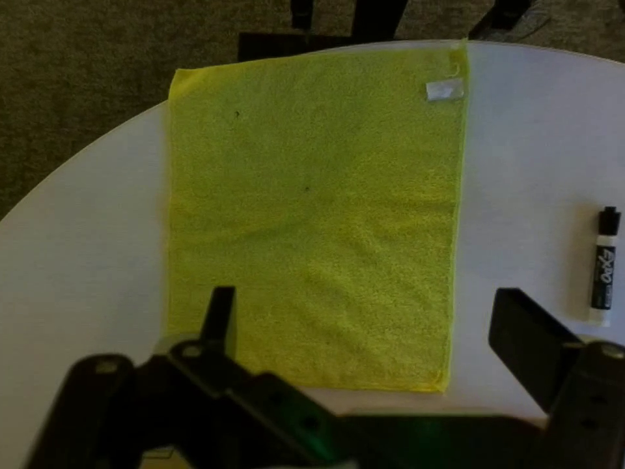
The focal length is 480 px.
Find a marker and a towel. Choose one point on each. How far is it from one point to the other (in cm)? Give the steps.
Marker: at (605, 268), depth: about 49.0 cm
Towel: at (313, 195), depth: about 52.5 cm
Offset in the image plane: about 30.6 cm
Depth offset = 52.5 - 49.0 = 3.5 cm
Straight-line distance = sqrt(offset in the image plane^2 + depth offset^2) = sqrt(30.6^2 + 3.5^2) = 30.8 cm
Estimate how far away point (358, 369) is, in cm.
54.4
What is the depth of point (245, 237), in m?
0.542
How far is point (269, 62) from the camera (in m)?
0.521
